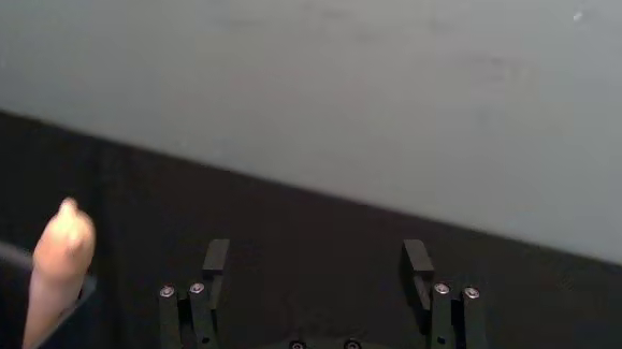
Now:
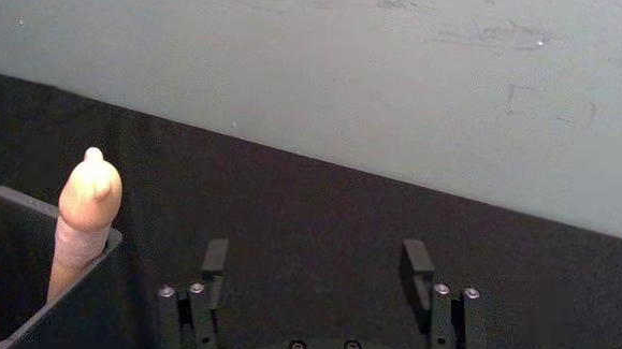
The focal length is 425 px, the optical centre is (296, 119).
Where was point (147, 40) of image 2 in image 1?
[131, 72]
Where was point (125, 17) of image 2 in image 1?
[109, 50]
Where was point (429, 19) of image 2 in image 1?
[406, 51]
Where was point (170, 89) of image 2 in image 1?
[154, 120]
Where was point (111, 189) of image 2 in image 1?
[83, 243]
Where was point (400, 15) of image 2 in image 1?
[378, 47]
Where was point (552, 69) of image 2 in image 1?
[526, 97]
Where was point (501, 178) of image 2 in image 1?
[482, 204]
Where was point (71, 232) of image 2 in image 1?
[45, 284]
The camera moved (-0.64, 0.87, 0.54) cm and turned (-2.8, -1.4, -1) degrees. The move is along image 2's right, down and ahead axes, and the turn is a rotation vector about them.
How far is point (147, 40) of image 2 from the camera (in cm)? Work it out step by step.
In image 1: (131, 72)
Lens distortion: small
Corrected for the turn = (131, 72) rotated by (2.8, 1.4, 1) degrees = (143, 49)
Parallax in y = 49 − 40 = 9 px, too small to triangulate
Depth ≈ 45.0 cm
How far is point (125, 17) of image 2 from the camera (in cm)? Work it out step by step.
In image 1: (109, 50)
Lens distortion: small
Corrected for the turn = (109, 50) rotated by (2.8, 1.4, 1) degrees = (121, 26)
Parallax in y = 26 − 17 = 9 px, too small to triangulate
Depth ≈ 44.7 cm
